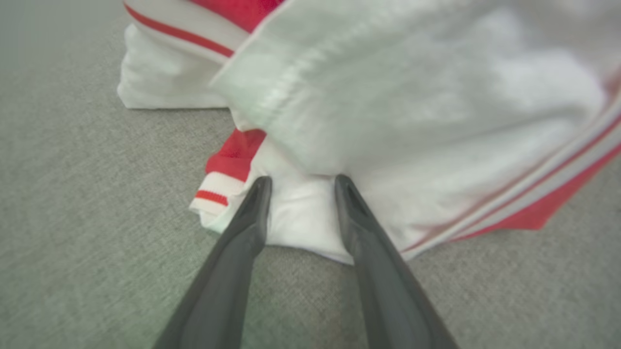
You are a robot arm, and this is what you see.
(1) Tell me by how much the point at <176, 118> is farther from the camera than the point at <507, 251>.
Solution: ~2.7 centimeters
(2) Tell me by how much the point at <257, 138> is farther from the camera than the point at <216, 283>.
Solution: ~4.0 centimeters
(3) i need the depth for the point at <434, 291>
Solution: ~8.3 centimeters
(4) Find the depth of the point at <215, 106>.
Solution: ~11.6 centimeters
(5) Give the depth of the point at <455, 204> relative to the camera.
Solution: ~8.8 centimeters
